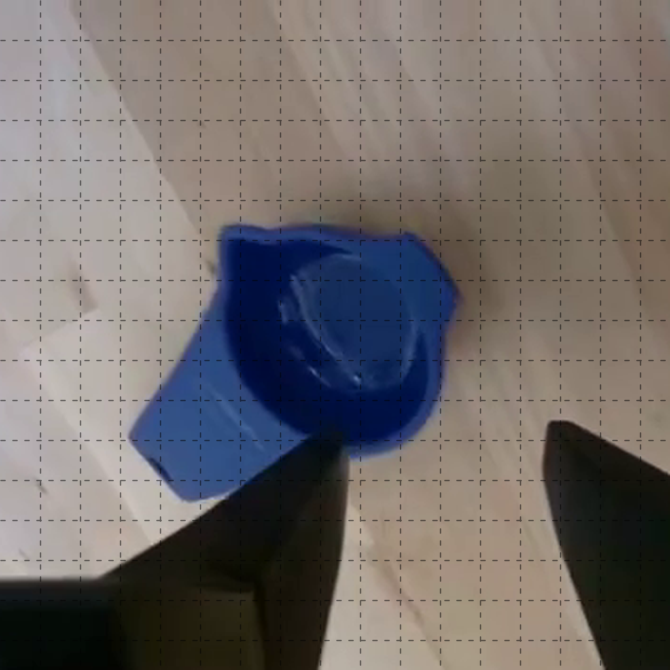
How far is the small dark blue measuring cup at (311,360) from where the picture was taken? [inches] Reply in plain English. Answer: Looks like 5.7 inches.
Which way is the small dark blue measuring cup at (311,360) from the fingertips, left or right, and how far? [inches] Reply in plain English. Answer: It's 1.2 inches to the left.
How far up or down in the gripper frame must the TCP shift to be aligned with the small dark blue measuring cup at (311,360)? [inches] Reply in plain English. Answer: 0.1 inches up.
